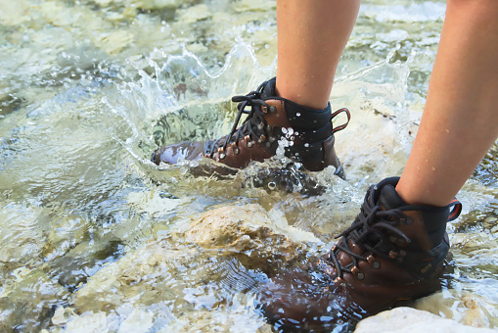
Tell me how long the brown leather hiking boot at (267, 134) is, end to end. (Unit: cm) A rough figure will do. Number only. 28
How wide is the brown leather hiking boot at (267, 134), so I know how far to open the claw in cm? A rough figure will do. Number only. 10
